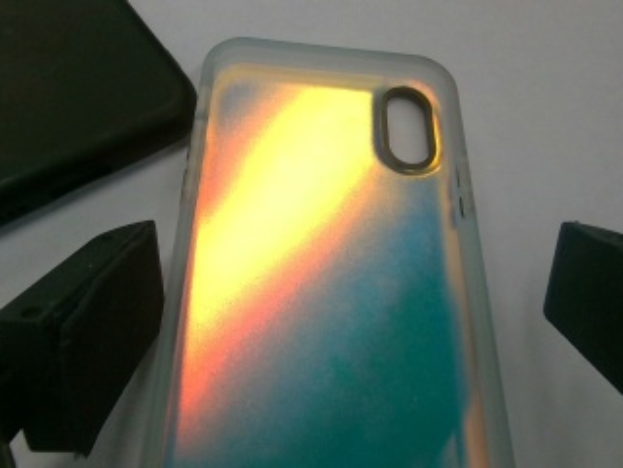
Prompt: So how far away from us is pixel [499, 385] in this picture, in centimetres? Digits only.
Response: 10.1

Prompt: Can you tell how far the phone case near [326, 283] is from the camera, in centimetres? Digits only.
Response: 10.4

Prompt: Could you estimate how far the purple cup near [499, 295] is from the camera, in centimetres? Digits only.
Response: not in the image

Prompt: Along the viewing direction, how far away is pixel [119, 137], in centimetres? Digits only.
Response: 10.4

